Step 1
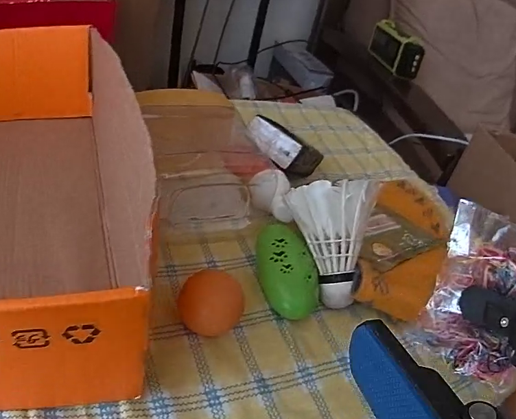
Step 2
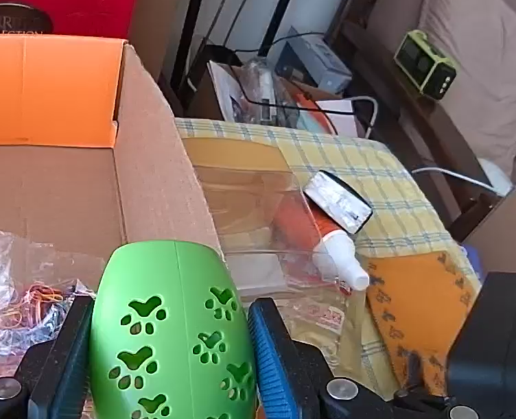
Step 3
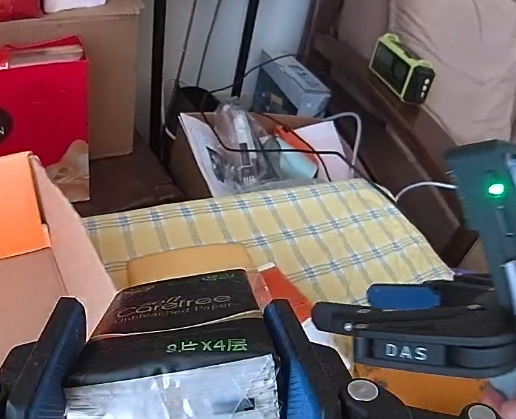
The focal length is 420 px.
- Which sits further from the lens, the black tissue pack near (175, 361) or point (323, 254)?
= point (323, 254)
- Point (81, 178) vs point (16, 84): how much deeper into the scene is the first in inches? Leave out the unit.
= 5.9
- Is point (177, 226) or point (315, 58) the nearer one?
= point (177, 226)
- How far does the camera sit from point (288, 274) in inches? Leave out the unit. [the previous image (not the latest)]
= 12.3
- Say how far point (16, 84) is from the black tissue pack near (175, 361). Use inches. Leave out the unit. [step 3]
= 18.6
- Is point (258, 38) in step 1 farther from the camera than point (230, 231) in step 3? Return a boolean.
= True
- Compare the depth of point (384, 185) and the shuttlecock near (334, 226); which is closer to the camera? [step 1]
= shuttlecock near (334, 226)
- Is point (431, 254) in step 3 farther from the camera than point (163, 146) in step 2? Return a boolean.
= True
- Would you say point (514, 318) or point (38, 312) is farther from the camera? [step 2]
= point (38, 312)
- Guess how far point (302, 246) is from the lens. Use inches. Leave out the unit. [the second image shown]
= 12.3
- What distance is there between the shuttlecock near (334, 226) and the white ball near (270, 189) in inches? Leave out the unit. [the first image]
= 3.2
